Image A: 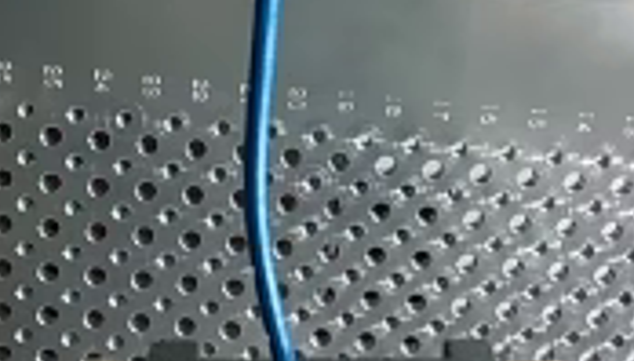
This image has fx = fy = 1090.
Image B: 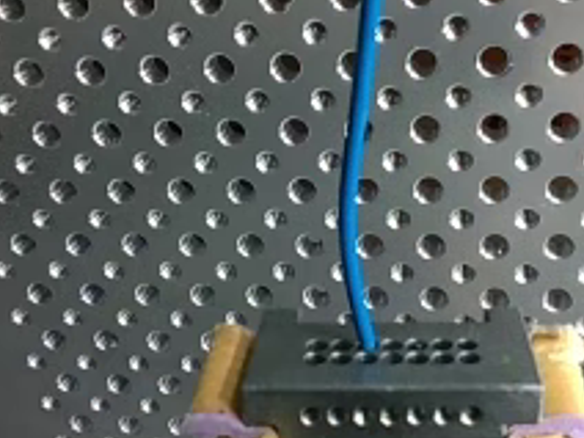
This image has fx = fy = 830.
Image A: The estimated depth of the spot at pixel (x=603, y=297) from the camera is forty-eight centimetres.
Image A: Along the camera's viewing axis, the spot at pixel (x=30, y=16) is forty-four centimetres out.
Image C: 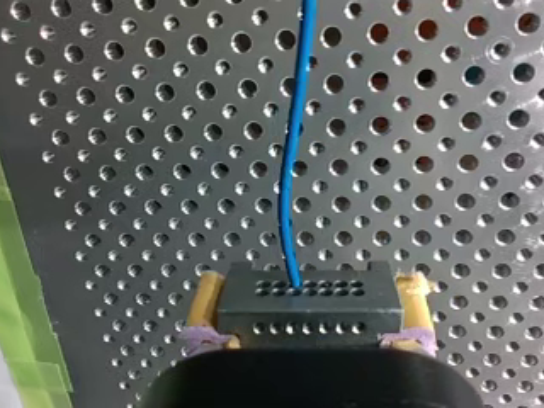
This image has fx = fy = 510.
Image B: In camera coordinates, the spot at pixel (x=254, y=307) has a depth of twenty-nine centimetres.
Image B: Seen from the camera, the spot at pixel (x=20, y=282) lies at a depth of thirty centimetres.
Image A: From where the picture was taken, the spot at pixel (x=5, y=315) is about forty-eight centimetres away.
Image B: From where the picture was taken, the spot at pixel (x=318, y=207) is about twenty-six centimetres away.
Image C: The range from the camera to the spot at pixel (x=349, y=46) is twenty-two centimetres.
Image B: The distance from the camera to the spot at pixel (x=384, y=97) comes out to twenty-four centimetres.
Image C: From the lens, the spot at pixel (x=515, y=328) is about twenty-seven centimetres away.
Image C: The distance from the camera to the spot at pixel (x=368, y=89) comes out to twenty-three centimetres.
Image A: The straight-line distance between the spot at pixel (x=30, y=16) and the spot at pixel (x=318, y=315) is seventeen centimetres.
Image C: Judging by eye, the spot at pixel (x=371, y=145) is twenty-four centimetres from the camera.
